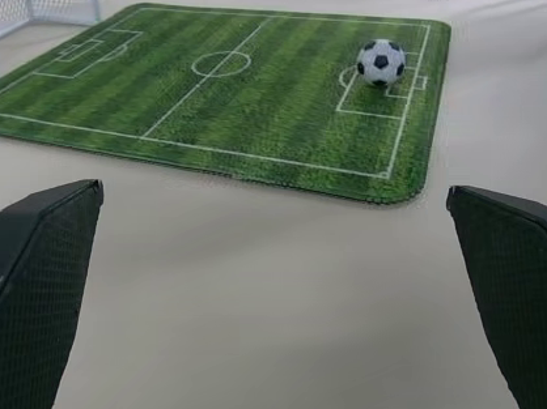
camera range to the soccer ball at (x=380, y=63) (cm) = 25.2
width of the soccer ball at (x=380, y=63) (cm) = 2.2
